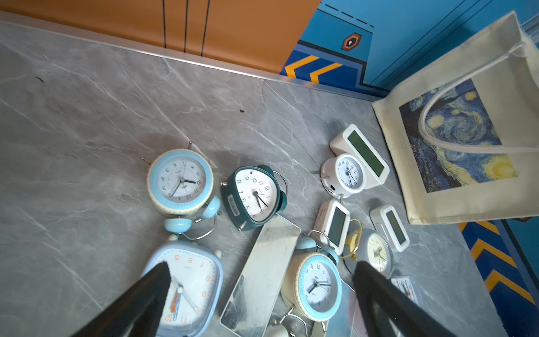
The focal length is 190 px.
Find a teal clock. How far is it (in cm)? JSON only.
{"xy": [253, 198], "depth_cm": 28.7}
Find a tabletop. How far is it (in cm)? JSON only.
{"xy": [116, 116], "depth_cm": 29.0}
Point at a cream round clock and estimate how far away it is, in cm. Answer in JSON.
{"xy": [317, 287], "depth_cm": 28.1}
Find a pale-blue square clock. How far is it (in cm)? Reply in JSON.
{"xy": [201, 280], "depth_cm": 23.2}
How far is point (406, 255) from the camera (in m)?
0.44
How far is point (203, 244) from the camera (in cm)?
27.9
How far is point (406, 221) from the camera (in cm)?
48.4
